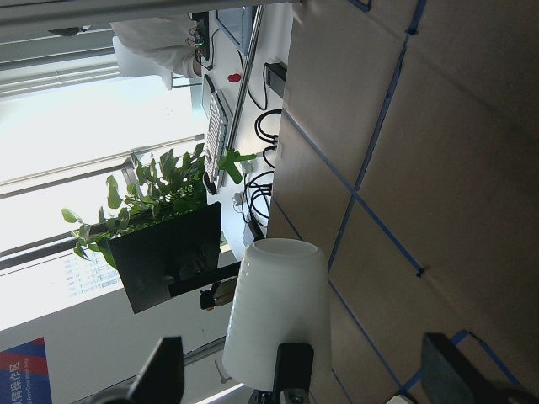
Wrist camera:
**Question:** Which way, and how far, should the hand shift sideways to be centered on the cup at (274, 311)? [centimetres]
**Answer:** 1 to the left

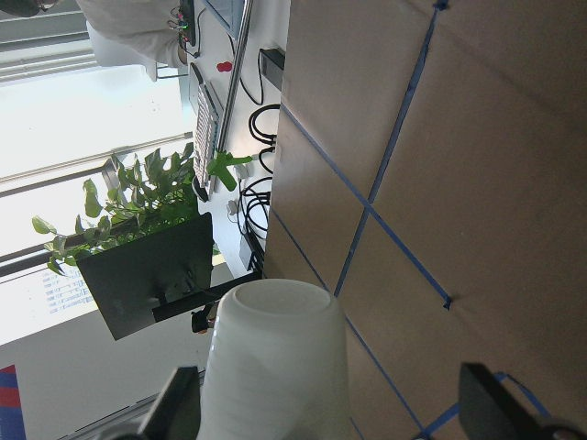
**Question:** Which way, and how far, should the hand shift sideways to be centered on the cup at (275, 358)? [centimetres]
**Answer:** 2 to the left

